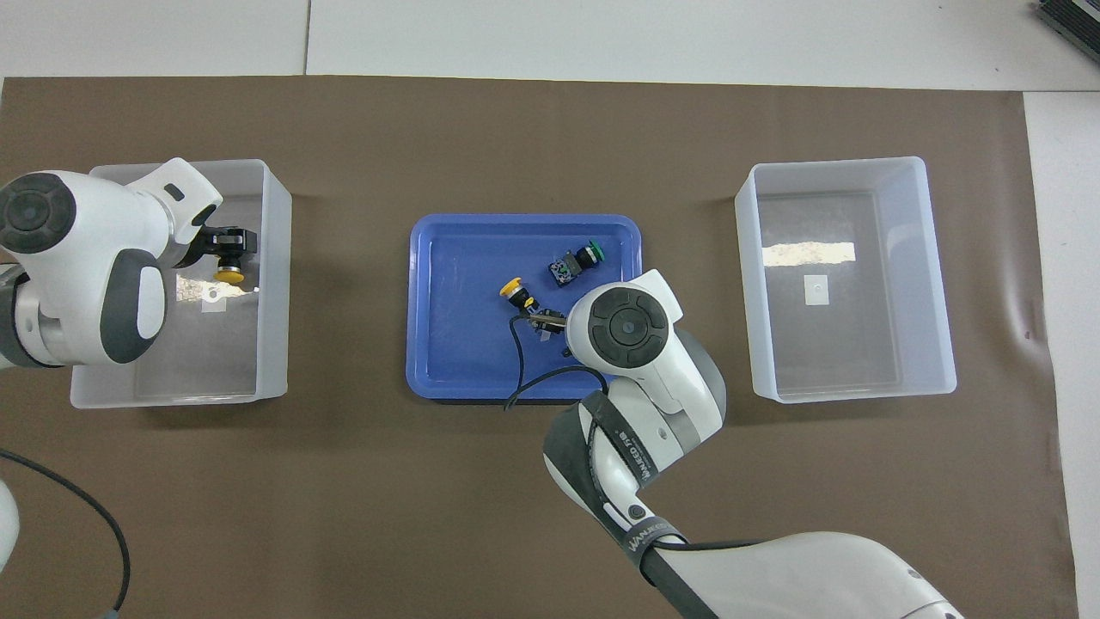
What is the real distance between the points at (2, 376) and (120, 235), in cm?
52.6
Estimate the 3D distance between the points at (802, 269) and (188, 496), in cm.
94.9
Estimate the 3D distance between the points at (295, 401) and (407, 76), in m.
0.528
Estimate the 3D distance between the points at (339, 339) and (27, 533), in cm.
49.8
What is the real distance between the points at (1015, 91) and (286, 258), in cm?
116.4
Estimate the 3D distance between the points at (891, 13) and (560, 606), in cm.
106.0
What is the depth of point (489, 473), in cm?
85.0
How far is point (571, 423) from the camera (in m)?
0.549
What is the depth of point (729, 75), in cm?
93.8
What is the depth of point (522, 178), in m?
0.906
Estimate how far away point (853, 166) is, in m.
0.875
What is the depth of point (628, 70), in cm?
93.8
